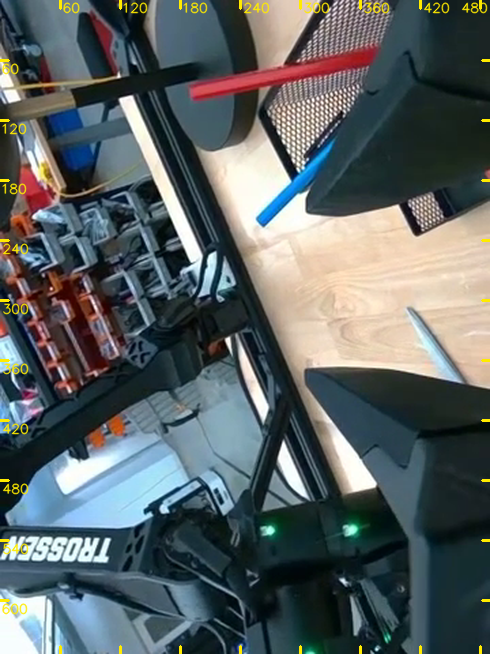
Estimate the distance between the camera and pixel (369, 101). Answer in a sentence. I'd estimate 2.8 inches.
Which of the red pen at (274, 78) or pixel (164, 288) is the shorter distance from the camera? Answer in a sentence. The red pen at (274, 78) is nearer.
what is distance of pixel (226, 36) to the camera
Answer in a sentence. It's 14.5 inches away.
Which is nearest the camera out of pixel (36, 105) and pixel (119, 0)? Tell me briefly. Looks like pixel (36, 105).
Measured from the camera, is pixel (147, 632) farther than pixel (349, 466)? Yes.
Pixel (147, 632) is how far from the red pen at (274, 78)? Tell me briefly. 215.4 inches or so.
